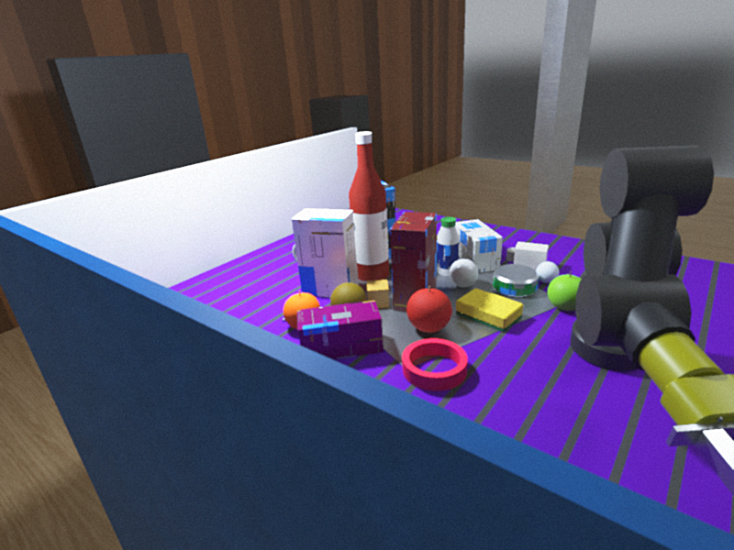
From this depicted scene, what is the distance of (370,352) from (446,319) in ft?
0.45

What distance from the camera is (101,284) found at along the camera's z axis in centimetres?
45.9

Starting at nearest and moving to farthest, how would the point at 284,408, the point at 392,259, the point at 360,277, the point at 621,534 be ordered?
the point at 621,534 < the point at 284,408 < the point at 392,259 < the point at 360,277

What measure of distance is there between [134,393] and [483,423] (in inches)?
16.96

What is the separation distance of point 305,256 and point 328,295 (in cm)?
9.3

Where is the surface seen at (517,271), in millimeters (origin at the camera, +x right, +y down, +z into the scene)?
(295, -6, 891)

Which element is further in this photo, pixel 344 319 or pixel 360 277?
pixel 360 277

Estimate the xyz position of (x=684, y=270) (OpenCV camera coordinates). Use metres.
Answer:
(0.652, -0.008, 0.929)

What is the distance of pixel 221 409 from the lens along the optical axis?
1.286 ft

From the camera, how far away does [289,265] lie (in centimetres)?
107.6

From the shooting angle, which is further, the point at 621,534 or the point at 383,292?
the point at 383,292

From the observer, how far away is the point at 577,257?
102.0 centimetres

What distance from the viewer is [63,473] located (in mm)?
1503

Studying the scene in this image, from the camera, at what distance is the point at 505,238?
1144 millimetres

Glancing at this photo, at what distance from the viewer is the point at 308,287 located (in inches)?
36.22

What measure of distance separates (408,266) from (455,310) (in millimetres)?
127

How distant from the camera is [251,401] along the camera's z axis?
0.35 meters

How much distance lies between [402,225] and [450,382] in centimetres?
29.2

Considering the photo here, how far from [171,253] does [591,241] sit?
84.0 cm

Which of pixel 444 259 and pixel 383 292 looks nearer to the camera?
pixel 383 292

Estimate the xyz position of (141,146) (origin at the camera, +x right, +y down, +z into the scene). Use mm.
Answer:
(-854, -489, 1719)

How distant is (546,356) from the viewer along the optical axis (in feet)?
2.31

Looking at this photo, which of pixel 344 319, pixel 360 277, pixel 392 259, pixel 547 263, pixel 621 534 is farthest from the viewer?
pixel 360 277
